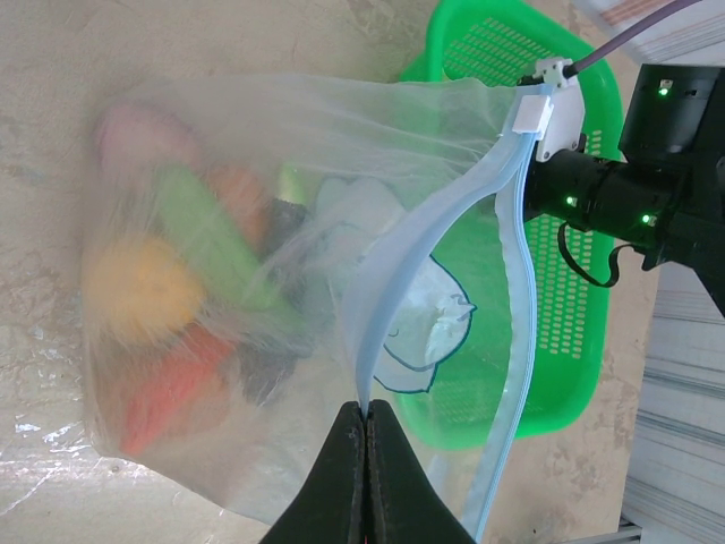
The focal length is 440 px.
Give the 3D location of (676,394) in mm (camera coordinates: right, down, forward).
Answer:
(529, 209, 725)

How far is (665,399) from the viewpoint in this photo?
0.737 metres

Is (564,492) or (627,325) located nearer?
(564,492)

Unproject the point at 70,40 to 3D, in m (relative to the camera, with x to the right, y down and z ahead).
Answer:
(-0.188, -0.150, 0.286)

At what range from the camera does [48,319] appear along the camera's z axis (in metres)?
0.287

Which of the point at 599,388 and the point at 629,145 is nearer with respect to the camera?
the point at 629,145

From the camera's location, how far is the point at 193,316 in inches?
12.33

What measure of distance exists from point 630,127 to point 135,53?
35.5cm

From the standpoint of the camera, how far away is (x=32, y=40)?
276mm

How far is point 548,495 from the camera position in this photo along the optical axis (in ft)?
1.921

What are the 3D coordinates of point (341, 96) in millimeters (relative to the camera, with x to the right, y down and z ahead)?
(-13, -140, 357)

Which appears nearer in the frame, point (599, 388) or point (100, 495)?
point (100, 495)

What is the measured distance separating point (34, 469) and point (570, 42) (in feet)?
1.814

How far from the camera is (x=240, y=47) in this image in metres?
0.345

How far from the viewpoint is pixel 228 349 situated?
1.046 ft

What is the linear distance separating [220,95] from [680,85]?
1.050 ft

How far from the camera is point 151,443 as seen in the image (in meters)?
0.313

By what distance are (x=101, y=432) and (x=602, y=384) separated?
63.5cm

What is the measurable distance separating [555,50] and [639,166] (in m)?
0.166

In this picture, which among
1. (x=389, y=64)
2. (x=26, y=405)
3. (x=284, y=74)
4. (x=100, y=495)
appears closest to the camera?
(x=26, y=405)

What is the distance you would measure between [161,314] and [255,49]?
0.720 ft

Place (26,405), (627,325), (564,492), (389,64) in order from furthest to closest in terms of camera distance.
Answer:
(627,325) → (564,492) → (389,64) → (26,405)

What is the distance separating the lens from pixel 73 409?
0.973 feet
